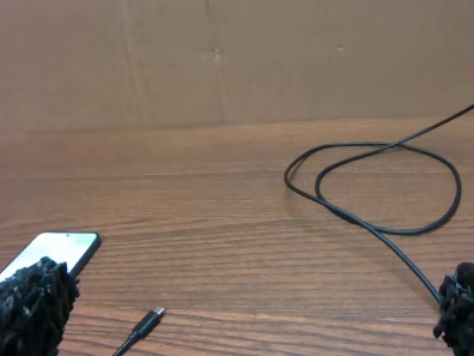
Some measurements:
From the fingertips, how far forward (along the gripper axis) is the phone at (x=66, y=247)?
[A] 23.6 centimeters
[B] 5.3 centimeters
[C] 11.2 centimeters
A
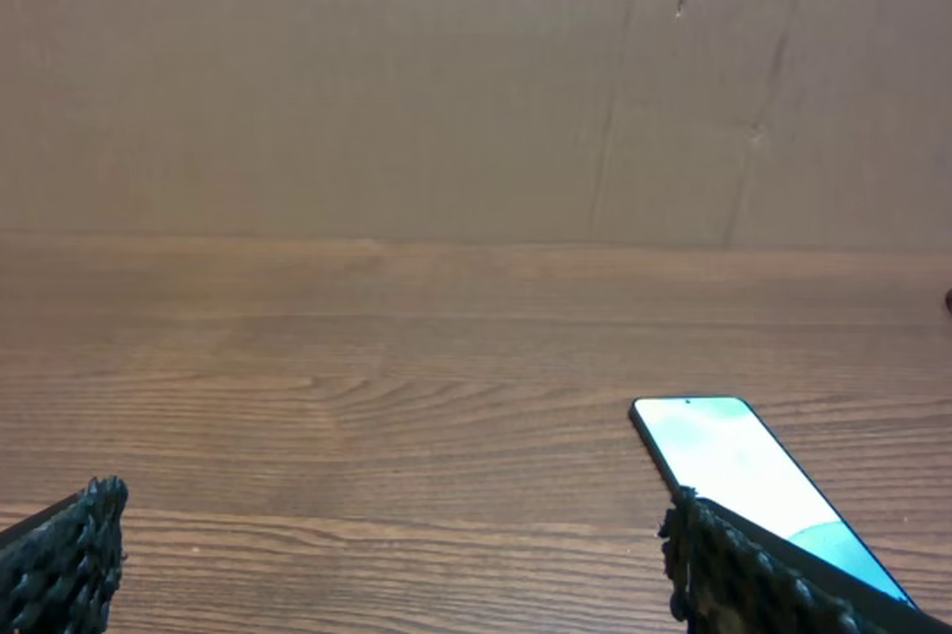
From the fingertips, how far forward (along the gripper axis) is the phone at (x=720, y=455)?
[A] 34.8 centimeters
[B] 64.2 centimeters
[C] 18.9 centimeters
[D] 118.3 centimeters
C
